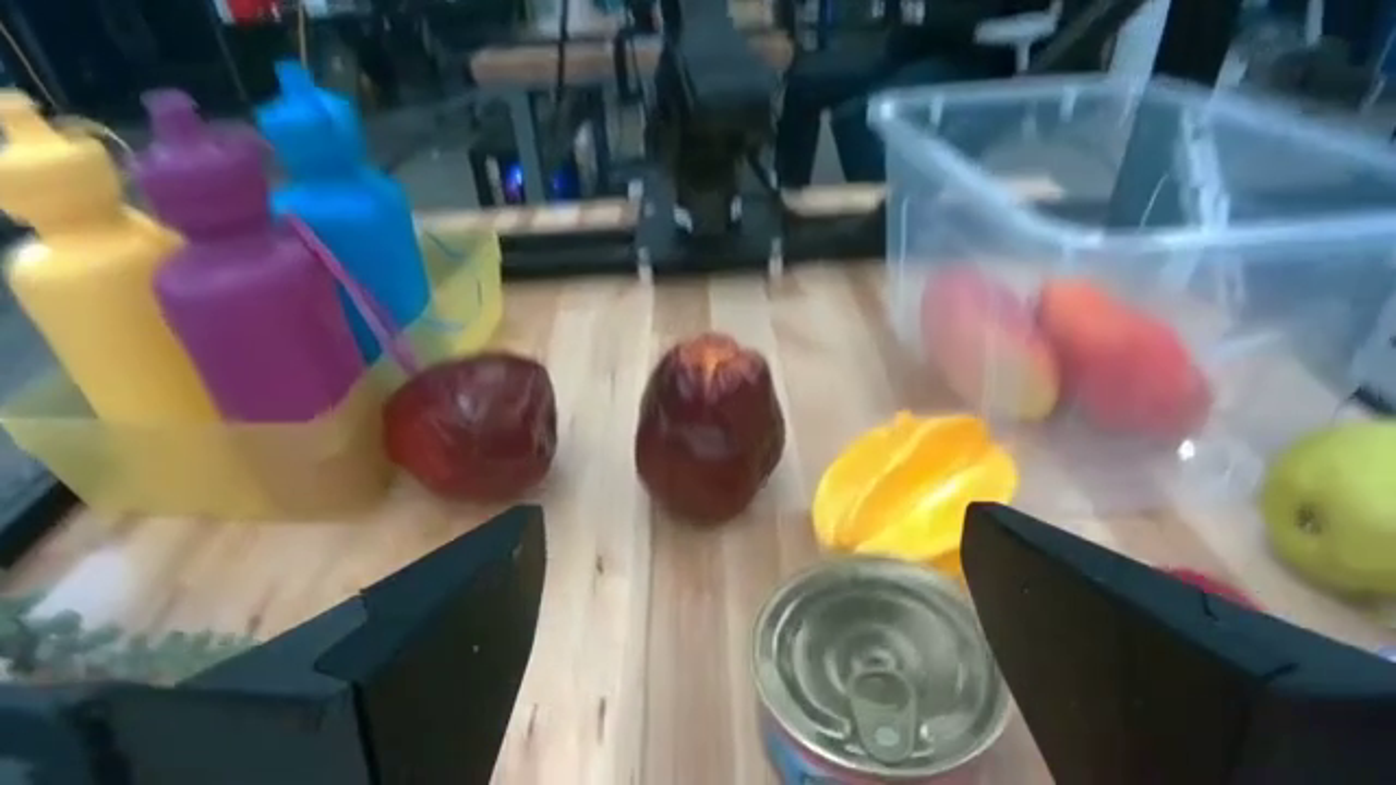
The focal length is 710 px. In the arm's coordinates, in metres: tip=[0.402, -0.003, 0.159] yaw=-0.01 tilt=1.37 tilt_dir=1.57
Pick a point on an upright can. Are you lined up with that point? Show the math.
Upright can: pixel (884, 666)
Spot straight below the gripper: below the picture
Gap right in the picture: about 0.040 m
Gap up in the picture: about 0.068 m
Picture right, in the arm's axes = (cos(yaw), sin(yaw)) = (cos(-0.01), sin(-0.01)) = (1.000, -0.010)
Picture up, in the arm's axes = (-sin(yaw), cos(yaw)) = (0.010, 1.000)
Move = gap right * picture right + gap up * picture up = 0.040 * (1.000, -0.010) + 0.068 * (0.010, 1.000) = (0.041, 0.068) m
Target = tip + move = (0.402, -0.003) + (0.041, 0.068) = (0.443, 0.065) m
Distance to move = sqrt(0.041^2 + 0.068^2) = 0.079 m
Lined up (within 0.02 m)? 0.079 >= 0.02, so no
